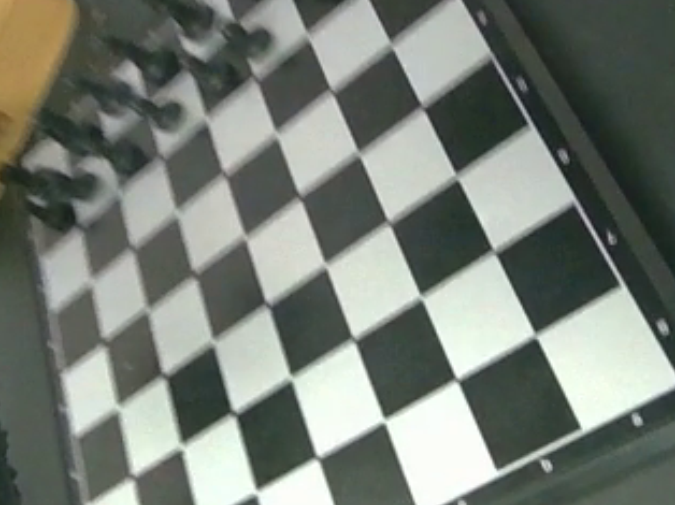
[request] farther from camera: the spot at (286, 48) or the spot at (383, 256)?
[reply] the spot at (286, 48)
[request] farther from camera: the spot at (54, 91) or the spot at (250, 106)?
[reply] the spot at (54, 91)
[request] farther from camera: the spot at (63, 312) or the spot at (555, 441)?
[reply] the spot at (63, 312)
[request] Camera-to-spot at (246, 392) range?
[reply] around 33.9cm
